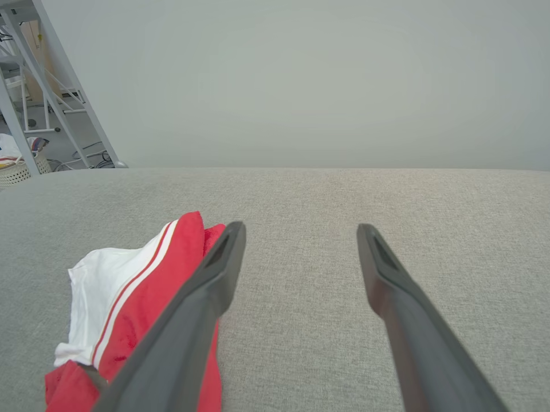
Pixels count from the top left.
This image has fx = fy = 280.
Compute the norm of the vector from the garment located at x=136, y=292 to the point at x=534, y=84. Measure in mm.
About 698 millimeters.
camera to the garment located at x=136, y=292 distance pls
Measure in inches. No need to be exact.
Around 9 inches.
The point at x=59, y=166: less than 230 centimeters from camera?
yes
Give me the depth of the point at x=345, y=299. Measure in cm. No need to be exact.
About 25 centimeters.
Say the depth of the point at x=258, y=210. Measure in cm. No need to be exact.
37 centimeters from the camera.
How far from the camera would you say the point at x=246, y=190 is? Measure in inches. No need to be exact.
I'd estimate 16 inches.
